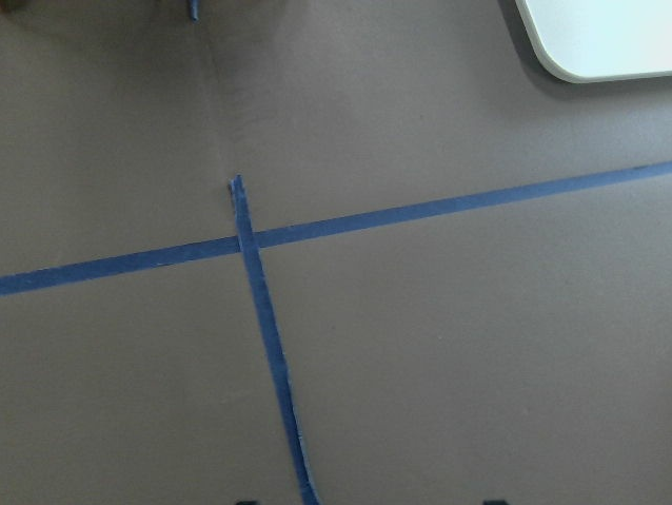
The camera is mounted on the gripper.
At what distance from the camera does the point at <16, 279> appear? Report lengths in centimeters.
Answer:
24.9 centimeters from the camera.
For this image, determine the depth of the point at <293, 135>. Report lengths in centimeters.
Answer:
Looks like 30.8 centimeters.
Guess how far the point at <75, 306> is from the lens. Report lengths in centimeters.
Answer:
25.3 centimeters or so.
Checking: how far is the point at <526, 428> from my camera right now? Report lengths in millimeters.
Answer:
It's 298 millimeters away.
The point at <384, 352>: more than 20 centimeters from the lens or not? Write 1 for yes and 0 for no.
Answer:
1
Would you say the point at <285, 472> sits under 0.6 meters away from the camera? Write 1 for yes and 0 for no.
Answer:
1
